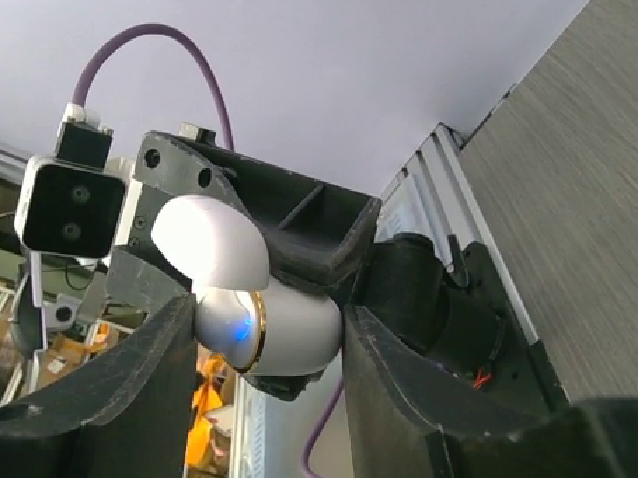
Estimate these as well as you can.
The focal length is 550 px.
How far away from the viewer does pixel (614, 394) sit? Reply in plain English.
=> It's 35.6 centimeters away.
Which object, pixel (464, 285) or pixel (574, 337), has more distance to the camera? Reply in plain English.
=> The more distant is pixel (464, 285).
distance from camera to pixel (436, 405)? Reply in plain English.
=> 7.8 centimeters from the camera.
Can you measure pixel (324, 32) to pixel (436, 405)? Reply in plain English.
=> It comes to 58.4 centimeters.
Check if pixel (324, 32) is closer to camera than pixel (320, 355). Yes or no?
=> no
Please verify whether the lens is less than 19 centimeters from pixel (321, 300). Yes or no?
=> yes
